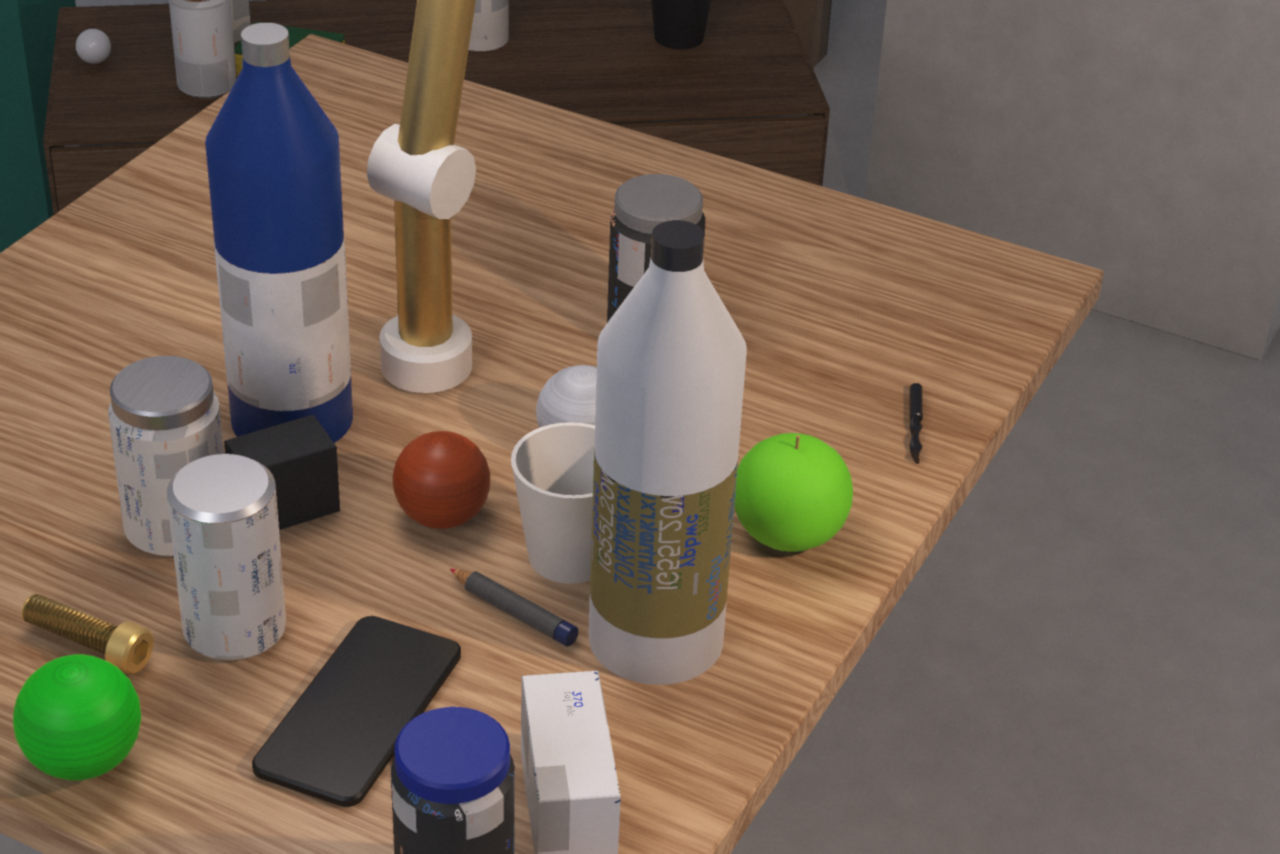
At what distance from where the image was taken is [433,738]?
1230 mm

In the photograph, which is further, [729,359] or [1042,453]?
[1042,453]

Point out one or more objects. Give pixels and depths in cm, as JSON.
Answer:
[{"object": "bolt", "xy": [92, 632], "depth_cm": 143.0}]

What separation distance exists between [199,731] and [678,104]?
54.32 inches

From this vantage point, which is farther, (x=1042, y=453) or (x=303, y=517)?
(x=1042, y=453)

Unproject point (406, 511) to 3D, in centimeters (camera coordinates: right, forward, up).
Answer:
(-15.8, 153.3, -5.7)

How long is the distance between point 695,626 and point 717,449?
138 millimetres

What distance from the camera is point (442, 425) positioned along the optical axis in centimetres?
164.8

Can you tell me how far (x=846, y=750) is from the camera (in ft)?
8.547

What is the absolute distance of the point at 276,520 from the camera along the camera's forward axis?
1408 millimetres

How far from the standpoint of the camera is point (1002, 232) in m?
3.337

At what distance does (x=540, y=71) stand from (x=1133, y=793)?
1.077 meters

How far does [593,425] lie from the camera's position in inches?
59.72

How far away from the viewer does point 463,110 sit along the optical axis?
6.597ft

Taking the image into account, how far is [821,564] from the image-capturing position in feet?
5.054

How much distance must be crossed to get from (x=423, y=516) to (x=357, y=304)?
11.67 inches

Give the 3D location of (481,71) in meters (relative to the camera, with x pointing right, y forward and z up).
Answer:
(-0.186, 2.661, 0.417)
